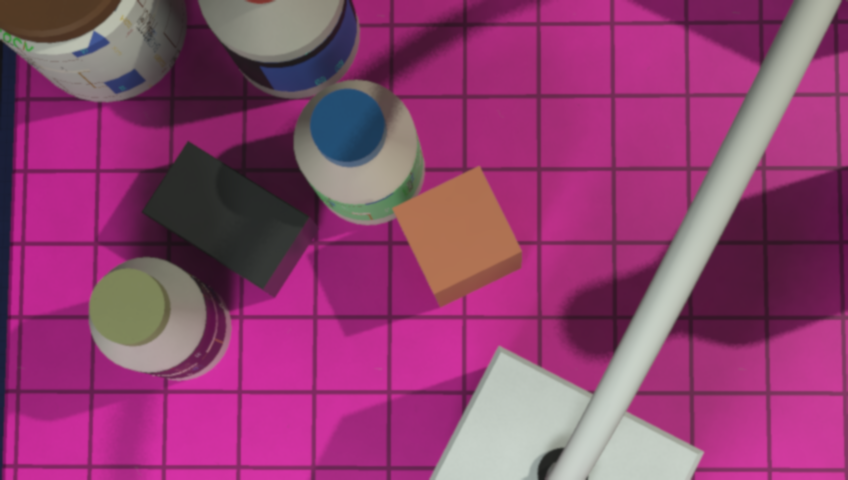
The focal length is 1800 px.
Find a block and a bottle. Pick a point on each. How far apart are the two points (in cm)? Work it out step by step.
Block: at (231, 219), depth: about 78.8 cm
Bottle: at (359, 151), depth: about 72.1 cm
Gap in the image plane: about 6.4 cm
Depth gap = 78.8 - 72.1 = 6.7 cm
Distance = sqrt(gap in the image plane^2 + depth gap^2) = sqrt(6.4^2 + 6.7^2) = 9.3 cm
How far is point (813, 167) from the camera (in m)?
0.82
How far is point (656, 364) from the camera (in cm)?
81.1
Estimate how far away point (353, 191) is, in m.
0.75
